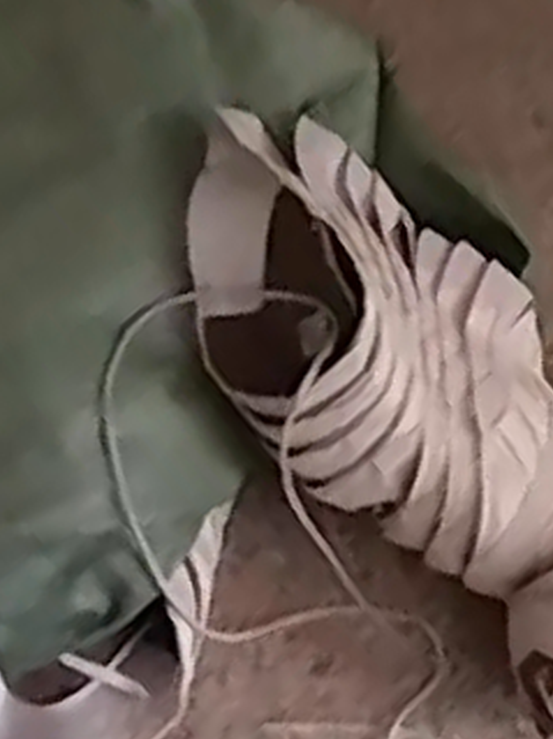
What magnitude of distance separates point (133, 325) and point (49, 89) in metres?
0.166

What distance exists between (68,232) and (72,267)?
0.085ft

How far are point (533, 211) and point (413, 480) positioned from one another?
378 mm

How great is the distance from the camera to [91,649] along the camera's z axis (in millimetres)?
845

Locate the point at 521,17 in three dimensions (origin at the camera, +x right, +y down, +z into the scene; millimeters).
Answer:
(234, -335, 1292)

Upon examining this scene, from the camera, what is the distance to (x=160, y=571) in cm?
82.7

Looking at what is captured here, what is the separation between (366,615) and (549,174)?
0.447 meters

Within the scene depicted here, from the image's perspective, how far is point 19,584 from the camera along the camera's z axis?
0.816 metres

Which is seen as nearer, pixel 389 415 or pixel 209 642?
pixel 389 415

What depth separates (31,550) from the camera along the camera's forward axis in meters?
0.815

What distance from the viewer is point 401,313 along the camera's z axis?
830 mm

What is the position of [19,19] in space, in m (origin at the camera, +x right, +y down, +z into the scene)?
(-0.161, -0.220, 0.889)

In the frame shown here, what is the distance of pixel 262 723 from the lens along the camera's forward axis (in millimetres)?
877

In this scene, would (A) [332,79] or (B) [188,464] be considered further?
(A) [332,79]

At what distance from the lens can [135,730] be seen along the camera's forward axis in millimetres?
855

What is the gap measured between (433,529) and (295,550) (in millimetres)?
128

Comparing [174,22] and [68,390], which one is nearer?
[68,390]

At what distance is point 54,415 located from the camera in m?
0.818

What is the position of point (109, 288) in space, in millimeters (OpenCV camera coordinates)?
(-103, -50, 863)

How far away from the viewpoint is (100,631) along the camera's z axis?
830 millimetres

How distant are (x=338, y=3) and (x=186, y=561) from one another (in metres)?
0.615
